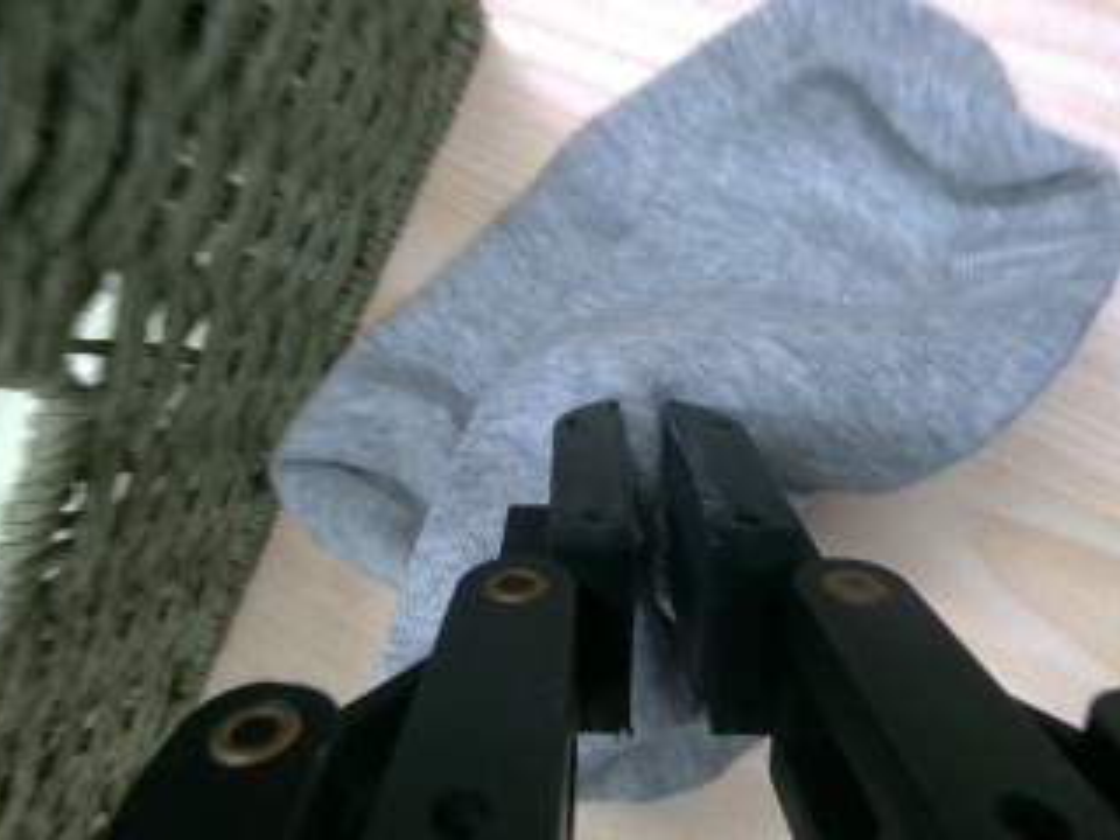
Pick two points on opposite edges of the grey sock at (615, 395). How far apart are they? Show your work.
Actual size ≈ 14.5 cm
Endpoints: (360, 566), (1030, 119)
Size in the image = √((1030 - 360)² + (566 - 119)²) = 805 px
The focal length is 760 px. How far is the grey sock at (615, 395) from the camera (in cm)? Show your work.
Distance = focal length × actual size / size in the image = 760 × 14.5 / 805 = 13.7 cm
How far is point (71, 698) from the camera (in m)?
0.132
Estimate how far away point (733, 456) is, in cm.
9.1
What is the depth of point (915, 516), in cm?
14.7
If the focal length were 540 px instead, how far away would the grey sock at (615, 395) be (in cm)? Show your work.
Distance = focal length × actual size / size in the image = 540 × 14.5 / 805 = 9.7 cm
